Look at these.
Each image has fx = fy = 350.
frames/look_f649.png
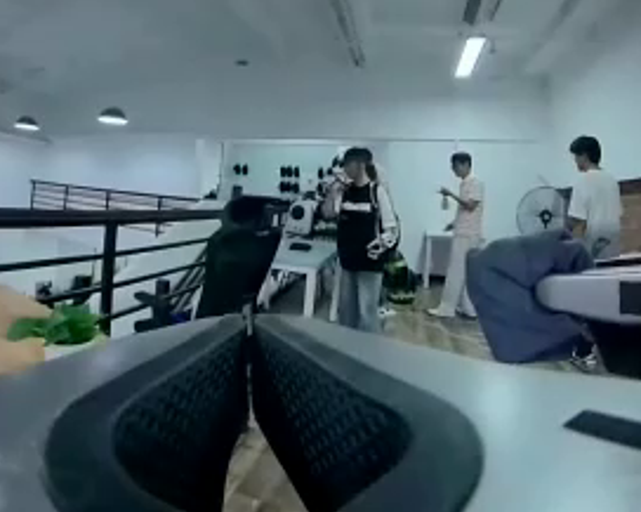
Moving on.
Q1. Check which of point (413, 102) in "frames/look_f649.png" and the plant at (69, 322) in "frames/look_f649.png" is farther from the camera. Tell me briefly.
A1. Point (413, 102) in "frames/look_f649.png".

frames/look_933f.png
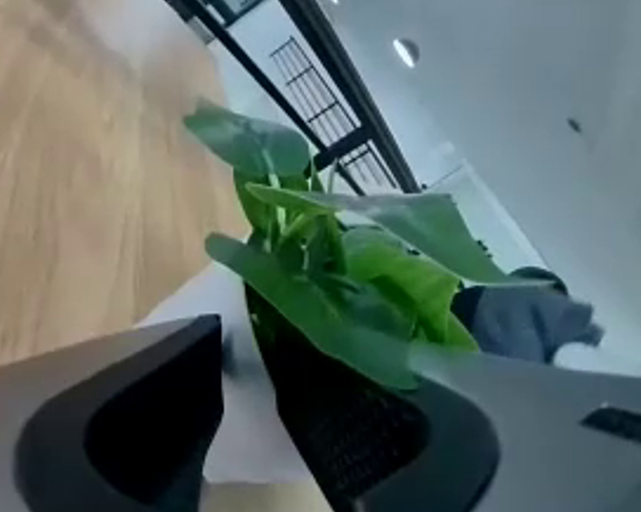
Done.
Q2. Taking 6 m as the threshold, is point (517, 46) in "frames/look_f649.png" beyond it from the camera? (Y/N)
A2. N

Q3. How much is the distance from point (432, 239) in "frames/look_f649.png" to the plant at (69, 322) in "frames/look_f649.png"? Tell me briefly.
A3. Straight line: 4.80 m.

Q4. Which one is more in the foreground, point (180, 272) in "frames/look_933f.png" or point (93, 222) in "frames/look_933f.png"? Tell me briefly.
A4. Point (93, 222) in "frames/look_933f.png" is nearer the lens.

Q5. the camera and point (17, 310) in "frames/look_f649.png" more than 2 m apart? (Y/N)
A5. N

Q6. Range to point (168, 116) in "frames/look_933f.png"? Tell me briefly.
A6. 0.33 m, roughly.

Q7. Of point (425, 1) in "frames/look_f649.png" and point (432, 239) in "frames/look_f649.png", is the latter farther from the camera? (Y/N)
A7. Y

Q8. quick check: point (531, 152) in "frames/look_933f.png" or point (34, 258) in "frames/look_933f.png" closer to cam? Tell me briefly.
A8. Point (34, 258) in "frames/look_933f.png" is the nearer one.

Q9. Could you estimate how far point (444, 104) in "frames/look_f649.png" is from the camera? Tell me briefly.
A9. Somewhere near 5.00 m.

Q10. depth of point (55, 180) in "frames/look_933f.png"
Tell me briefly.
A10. About 0.16 m.

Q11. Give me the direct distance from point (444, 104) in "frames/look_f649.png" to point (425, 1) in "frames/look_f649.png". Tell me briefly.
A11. They're about 1.97 m apart.

